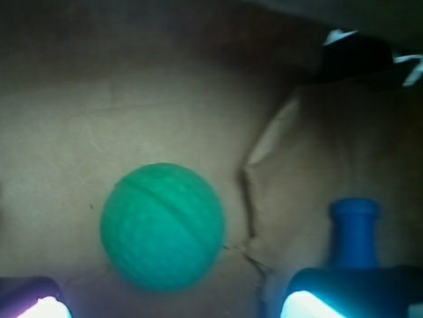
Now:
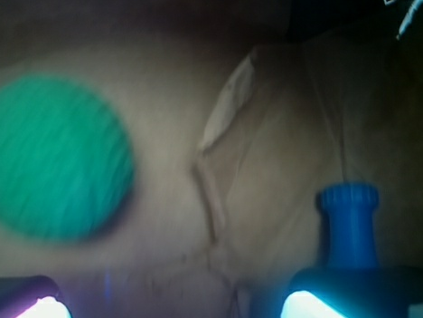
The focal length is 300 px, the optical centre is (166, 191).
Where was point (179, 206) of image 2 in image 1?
[224, 205]
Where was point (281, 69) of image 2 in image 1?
[310, 103]
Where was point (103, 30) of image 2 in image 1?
[175, 58]
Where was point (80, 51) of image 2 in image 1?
[155, 73]
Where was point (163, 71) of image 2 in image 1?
[218, 96]
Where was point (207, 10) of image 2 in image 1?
[257, 50]
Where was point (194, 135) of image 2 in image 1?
[239, 150]
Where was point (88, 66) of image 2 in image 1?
[160, 86]
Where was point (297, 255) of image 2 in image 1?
[312, 252]
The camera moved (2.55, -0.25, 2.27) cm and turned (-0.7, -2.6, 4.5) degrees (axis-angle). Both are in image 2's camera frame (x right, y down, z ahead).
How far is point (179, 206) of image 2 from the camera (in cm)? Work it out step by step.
In image 1: (224, 205)
Lens distortion: small
With the camera's turn undone = (224, 205) rotated by (0.7, 2.6, -4.5) degrees = (239, 196)
Parallax in x = 239 - 179 = 60 px
Pixels from centre = 239 - 166 = 73 px
Depth = (focal length × move right - pixels from centre × move ahead) / parallax = (300 × 2.55 - 73 × 2.27) / 60 = (765 - 165.71) / 60 = 599.29 / 60 = 10.0 cm
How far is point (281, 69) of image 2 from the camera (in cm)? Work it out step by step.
In image 1: (310, 103)
Lens distortion: small
With the camera's turn undone = (310, 103) rotated by (0.7, 2.6, -4.5) degrees = (320, 85)
Parallax in x = 320 - 281 = 39 px
Pixels from centre = 320 - 166 = 154 px
Depth = (focal length × move right - pixels from centre × move ahead) / parallax = (300 × 2.55 - 154 × 2.27) / 39 = (765 - 349.58) / 39 = 415.42 / 39 = 10.7 cm
